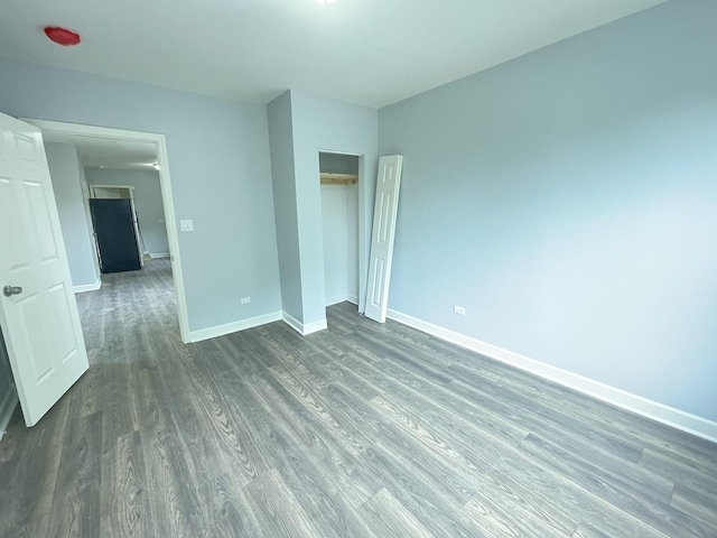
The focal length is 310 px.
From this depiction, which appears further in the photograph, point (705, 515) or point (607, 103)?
point (607, 103)

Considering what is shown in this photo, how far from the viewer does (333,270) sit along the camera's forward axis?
4.66m

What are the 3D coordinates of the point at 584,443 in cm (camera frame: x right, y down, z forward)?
(145, 112, 196)

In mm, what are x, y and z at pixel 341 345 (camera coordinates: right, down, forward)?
(-190, 841, 3354)

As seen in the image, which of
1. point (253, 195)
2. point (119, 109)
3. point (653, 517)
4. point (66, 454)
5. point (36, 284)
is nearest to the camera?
point (653, 517)

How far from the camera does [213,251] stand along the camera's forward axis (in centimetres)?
346

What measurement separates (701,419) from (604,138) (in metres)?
1.96

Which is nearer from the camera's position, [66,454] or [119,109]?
[66,454]

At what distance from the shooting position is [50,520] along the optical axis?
58.9 inches

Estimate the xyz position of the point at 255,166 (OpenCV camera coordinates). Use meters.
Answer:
(-1.20, -1.20, 3.60)

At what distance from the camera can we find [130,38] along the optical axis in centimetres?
209

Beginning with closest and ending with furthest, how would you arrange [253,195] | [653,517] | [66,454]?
1. [653,517]
2. [66,454]
3. [253,195]

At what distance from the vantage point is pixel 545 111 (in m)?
2.41

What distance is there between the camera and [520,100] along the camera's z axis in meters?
2.54

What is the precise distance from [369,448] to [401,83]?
10.5ft

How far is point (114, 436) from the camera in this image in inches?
81.5

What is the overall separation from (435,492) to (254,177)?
3423 millimetres

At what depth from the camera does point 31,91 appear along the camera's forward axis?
95.7 inches

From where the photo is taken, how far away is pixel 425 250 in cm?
354

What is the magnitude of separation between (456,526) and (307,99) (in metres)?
3.64

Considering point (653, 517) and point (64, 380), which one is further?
point (64, 380)

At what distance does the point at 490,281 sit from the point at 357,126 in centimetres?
236

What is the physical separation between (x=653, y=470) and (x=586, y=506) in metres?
0.57
